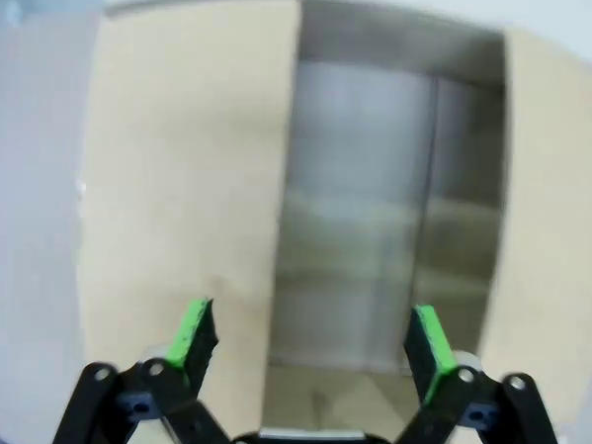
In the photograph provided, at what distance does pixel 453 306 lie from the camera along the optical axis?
0.908 feet

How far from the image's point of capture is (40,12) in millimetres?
276

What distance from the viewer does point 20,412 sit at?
12.65 inches

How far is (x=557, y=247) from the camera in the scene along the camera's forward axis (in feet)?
0.537

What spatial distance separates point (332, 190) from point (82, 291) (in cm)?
19.3

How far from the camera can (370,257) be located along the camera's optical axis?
0.923 ft

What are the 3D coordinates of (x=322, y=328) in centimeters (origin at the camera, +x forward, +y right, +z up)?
(28.7, 2.2, -8.9)

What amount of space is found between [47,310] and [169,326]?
233 millimetres

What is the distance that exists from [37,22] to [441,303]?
504mm

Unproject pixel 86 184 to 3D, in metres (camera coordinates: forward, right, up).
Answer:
(0.175, -0.117, 0.022)

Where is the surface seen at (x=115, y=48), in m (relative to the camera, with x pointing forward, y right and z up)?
(0.169, -0.102, 0.099)

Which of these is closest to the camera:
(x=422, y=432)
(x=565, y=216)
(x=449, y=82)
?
(x=422, y=432)

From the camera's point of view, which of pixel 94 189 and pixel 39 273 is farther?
pixel 39 273

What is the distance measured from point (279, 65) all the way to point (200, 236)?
0.094 meters

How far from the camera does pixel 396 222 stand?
278 mm

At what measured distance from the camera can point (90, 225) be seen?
0.177 meters

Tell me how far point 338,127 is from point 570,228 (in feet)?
0.605

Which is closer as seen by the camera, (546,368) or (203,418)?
(203,418)

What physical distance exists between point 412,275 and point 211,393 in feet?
0.600

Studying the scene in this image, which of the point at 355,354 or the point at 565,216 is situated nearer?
the point at 565,216

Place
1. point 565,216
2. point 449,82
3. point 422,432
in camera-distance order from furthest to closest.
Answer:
point 449,82, point 565,216, point 422,432

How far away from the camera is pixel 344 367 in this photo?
0.289m

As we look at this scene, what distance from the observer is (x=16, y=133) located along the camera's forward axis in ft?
0.950
